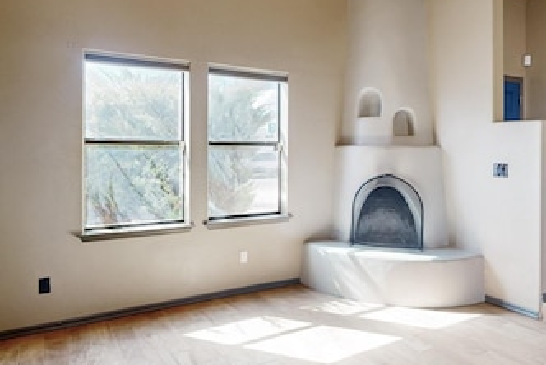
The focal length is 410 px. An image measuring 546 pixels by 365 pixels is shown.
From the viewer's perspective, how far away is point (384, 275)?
363 centimetres

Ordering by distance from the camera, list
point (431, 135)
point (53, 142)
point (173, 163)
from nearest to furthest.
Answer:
point (53, 142) < point (173, 163) < point (431, 135)

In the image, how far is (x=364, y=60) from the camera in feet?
13.7

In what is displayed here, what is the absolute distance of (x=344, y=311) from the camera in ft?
11.5

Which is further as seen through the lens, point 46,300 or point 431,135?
point 431,135

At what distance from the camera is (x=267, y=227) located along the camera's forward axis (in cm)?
396

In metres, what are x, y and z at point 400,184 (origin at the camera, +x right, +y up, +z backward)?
(1.21, 0.00, -3.98)

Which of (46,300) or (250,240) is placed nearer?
(46,300)

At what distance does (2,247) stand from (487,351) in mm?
3356

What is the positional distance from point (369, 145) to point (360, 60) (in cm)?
90

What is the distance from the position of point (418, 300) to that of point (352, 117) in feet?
6.06

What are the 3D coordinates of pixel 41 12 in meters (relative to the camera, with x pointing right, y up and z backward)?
(-1.67, 1.24, -2.81)

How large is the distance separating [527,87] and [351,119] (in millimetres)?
2203

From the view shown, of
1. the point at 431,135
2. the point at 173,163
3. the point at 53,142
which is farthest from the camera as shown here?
the point at 431,135

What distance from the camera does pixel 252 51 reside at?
3.73 metres

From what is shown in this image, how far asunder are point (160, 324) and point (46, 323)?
80 cm

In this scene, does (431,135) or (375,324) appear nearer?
(375,324)

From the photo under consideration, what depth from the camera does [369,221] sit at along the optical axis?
413 cm

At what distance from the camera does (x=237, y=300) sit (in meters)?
3.73

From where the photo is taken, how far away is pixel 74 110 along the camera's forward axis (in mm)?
2997

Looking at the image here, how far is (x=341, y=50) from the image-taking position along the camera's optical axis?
14.0ft

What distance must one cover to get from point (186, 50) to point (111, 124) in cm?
88

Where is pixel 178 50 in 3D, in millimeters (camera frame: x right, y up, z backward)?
(-804, 1130, -3347)
